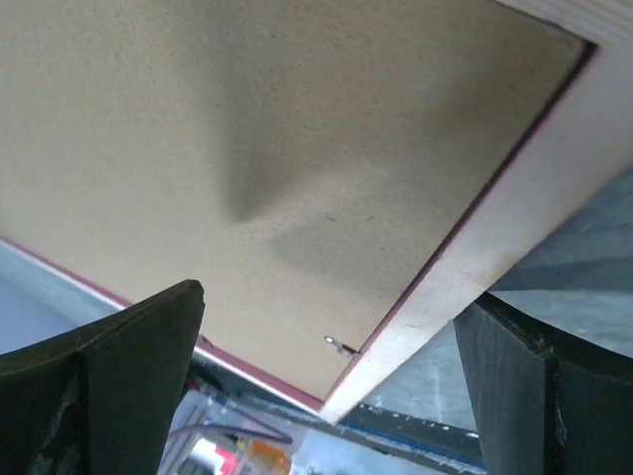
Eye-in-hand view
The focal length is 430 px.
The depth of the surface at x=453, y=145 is 4 inches.
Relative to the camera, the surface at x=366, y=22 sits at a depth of 3 inches.
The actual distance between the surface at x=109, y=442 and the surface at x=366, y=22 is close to 4 inches.
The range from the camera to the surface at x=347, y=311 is 7 inches.
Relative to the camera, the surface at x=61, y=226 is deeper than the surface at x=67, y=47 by 6 inches.
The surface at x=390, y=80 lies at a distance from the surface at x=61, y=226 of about 10 inches.
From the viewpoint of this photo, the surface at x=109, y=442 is 4 inches away.
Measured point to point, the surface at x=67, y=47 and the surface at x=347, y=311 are 5 inches apart.
